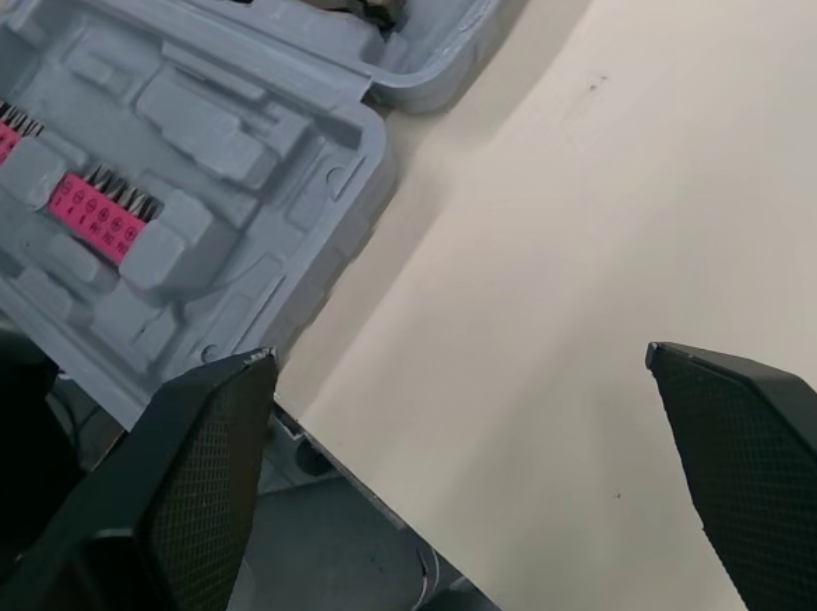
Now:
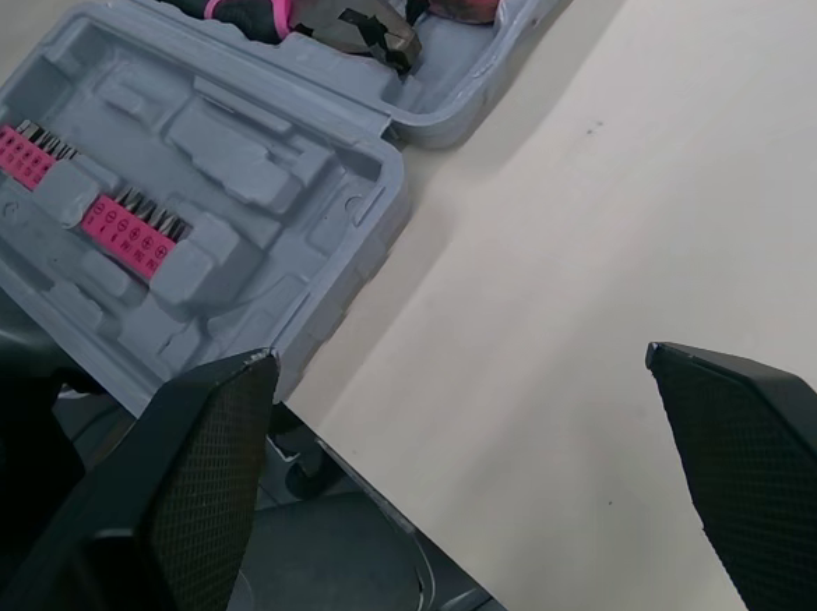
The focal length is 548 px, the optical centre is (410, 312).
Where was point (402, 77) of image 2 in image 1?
[385, 34]
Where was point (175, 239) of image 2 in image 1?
[146, 219]
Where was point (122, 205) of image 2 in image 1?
[90, 184]
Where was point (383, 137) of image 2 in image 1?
[363, 101]
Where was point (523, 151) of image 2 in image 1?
[518, 112]
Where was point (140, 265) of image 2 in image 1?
[110, 248]
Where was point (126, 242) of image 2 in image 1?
[95, 223]
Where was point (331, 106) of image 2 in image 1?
[308, 69]
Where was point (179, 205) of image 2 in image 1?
[150, 183]
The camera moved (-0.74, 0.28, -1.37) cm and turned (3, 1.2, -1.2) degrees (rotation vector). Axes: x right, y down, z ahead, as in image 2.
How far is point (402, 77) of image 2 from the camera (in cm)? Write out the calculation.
Match in image 1: (385, 34)
Lens distortion: small
Corrected for the turn = (385, 34) rotated by (-3, -1.2, 1.2) degrees = (380, 68)
Disparity in x = 380 − 402 = -22 px
Pixels from centre = 380 − 410 = -30 px
Depth = (focal length × move right − pixels from centre × move ahead) / disparity = (548 × (-0.74) − (-30) × (-1.37)) / (-22) = (-405.52 − 41.1) / (-22) = -446.62 / (-22) = 20.3 cm
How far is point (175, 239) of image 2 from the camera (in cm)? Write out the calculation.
Match in image 1: (146, 219)
Lens distortion: small
Corrected for the turn = (146, 219) rotated by (-3, -1.2, 1.2) degrees = (136, 242)
Disparity in x = 136 − 175 = -39 px
Pixels from centre = 136 − 410 = -274 px
Depth = (focal length × move right − pixels from centre × move ahead) / disparity = (548 × (-0.74) − (-274) × (-1.37)) / (-39) = (-405.52 − 375.38) / (-39) = -780.9 / (-39) = 20.0 cm
